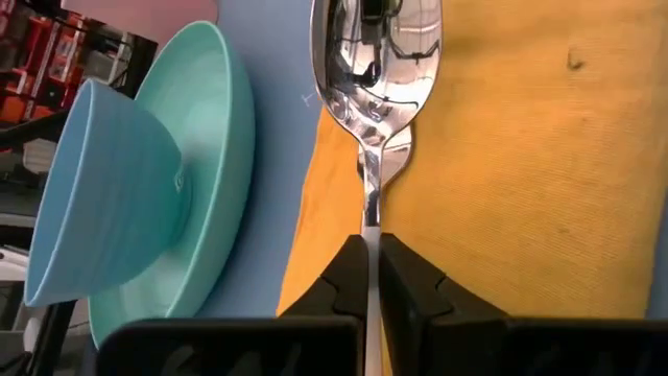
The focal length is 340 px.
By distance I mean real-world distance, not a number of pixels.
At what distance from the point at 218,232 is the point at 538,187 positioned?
5.99 inches

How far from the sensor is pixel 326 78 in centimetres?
10.4

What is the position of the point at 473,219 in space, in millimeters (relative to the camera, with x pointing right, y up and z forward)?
(42, -9, 103)

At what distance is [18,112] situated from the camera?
177.0cm

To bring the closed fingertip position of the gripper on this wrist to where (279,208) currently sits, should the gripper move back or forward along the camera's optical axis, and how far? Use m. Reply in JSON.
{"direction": "forward", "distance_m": 0.075}

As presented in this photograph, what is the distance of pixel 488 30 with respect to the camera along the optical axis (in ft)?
0.378

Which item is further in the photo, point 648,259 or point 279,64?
point 279,64

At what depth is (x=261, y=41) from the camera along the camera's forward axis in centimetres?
24.1

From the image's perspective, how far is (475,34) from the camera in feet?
0.389

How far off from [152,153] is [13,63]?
83.86 inches

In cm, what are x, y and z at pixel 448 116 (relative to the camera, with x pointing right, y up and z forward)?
(3.9, 2.6, 11.7)

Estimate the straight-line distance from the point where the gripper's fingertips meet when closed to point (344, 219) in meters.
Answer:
0.032

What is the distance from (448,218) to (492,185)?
0.017 metres

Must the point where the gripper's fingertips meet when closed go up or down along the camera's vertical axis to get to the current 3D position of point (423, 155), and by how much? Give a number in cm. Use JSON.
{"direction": "up", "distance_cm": 3.1}

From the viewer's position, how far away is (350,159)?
14.5 cm

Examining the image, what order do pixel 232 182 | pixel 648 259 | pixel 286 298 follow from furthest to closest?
pixel 232 182 → pixel 286 298 → pixel 648 259

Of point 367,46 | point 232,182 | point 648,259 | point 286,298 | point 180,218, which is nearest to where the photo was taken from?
point 648,259

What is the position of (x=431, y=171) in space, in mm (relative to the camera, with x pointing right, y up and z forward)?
(33, 6, 117)

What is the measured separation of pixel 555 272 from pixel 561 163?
0.029 m

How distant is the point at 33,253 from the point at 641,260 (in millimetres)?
297

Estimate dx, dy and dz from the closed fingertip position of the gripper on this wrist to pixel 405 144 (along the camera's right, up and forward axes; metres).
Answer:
(0.014, 0.035, 0.011)

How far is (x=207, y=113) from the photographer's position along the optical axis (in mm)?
263

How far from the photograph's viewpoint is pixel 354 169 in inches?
5.61

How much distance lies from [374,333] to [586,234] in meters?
0.062

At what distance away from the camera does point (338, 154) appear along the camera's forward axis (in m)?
0.151

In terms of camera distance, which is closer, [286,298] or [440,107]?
[440,107]

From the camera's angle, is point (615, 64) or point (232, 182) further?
point (232, 182)
